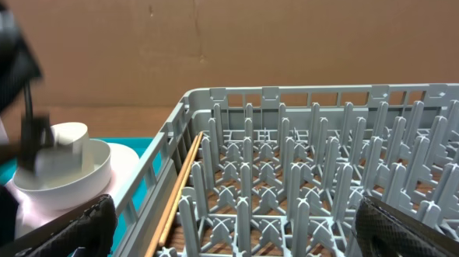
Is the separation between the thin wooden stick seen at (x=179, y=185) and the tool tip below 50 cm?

yes

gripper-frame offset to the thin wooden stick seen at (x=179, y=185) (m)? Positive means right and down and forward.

[-0.075, 0.152, 0.194]

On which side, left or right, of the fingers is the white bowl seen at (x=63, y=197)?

left

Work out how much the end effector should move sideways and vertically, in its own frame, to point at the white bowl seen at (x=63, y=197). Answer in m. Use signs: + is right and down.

[-0.216, 0.152]

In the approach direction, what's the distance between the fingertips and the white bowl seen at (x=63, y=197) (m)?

0.169

